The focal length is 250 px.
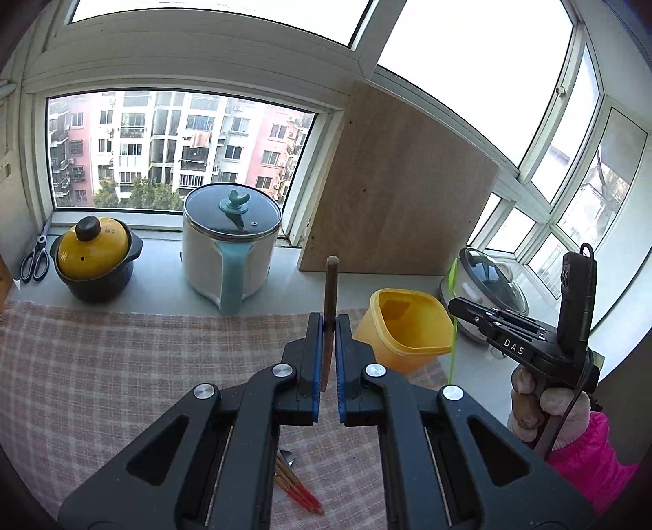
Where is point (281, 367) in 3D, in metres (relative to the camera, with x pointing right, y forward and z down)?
(-0.015, 0.079, 0.037)

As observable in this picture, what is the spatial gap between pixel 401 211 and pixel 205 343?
19.28 inches

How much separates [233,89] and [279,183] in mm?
254

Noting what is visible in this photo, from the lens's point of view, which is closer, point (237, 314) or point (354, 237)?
point (237, 314)

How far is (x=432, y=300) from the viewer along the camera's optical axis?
0.40 meters

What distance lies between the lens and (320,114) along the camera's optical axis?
17.78 inches

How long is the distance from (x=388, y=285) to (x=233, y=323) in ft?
1.31

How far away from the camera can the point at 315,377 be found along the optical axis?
0.08 meters

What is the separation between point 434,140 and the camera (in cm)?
48.3

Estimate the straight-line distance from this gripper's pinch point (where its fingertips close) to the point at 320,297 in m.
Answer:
0.39

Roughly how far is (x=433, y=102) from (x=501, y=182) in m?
0.44

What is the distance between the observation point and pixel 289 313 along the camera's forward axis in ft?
1.49

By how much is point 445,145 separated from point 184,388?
69.0 centimetres

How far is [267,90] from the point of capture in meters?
0.36

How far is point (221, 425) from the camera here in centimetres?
6.1

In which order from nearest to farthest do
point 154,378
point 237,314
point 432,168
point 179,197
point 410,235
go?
1. point 154,378
2. point 237,314
3. point 179,197
4. point 432,168
5. point 410,235

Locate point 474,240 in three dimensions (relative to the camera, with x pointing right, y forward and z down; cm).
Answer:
(69.5, 104.1, -7.9)

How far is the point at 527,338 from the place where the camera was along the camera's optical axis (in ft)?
0.49

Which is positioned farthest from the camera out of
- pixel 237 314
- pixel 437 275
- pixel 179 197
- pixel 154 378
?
pixel 437 275

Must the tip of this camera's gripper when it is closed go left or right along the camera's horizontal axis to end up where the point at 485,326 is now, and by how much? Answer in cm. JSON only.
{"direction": "right", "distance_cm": 14.5}

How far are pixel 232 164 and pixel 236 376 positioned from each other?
418mm

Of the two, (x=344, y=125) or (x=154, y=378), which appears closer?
(x=154, y=378)

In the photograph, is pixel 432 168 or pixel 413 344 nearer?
pixel 413 344

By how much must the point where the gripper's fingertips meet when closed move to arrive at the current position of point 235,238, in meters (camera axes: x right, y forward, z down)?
(-0.127, 0.201, -0.061)

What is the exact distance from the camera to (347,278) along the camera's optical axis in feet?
1.96

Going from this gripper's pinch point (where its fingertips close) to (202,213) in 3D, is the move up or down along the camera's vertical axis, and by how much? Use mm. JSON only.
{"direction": "up", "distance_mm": 101}

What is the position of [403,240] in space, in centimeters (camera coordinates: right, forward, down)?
(19.6, 62.3, -4.3)
